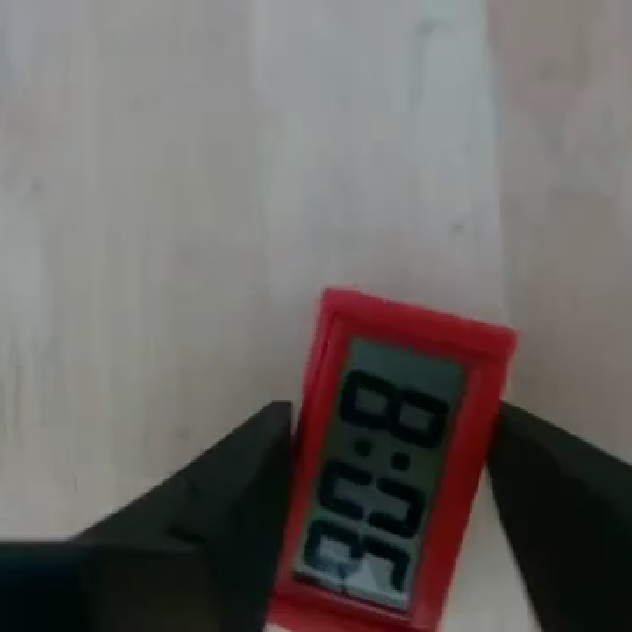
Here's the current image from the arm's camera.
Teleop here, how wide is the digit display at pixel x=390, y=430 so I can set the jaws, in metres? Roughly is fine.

I'd put it at 0.02 m.

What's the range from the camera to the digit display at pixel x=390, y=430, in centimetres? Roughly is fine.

About 9 cm from the camera.

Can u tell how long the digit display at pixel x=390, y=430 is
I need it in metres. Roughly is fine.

Maybe 0.04 m.

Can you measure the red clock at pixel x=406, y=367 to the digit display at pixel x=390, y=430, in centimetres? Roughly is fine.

That's roughly 1 cm.

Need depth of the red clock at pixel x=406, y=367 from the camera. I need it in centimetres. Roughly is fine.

That's 9 cm.

